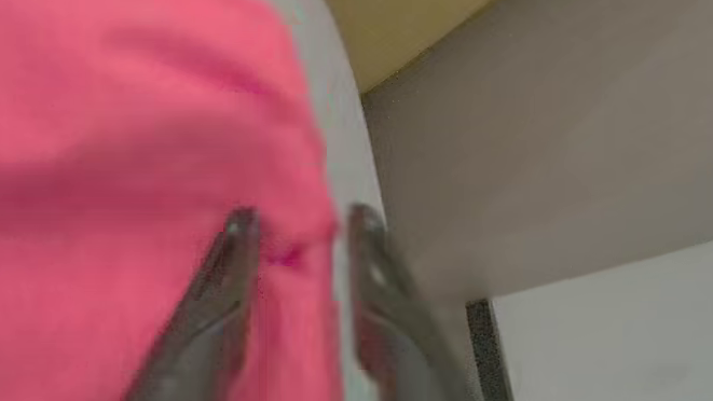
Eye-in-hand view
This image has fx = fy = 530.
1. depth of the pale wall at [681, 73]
The depth of the pale wall at [681, 73] is 15.6 in.
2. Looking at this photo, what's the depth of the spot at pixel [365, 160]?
The distance between the lens and the spot at pixel [365, 160] is 11.2 in.
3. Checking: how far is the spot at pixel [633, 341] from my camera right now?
Relative to the camera, the spot at pixel [633, 341] sits at a depth of 25.4 in.
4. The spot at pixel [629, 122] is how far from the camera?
The depth of the spot at pixel [629, 122] is 16.5 in.
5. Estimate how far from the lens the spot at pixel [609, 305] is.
The z-distance from the camera to the spot at pixel [609, 305] is 26.1 in.
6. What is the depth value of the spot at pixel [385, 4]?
The spot at pixel [385, 4] sits 16.2 in from the camera.
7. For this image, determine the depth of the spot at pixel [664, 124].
The spot at pixel [664, 124] appears at a camera distance of 15.8 in.
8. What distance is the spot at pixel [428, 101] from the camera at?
From where the picture was taken, the spot at pixel [428, 101] is about 21.9 in away.
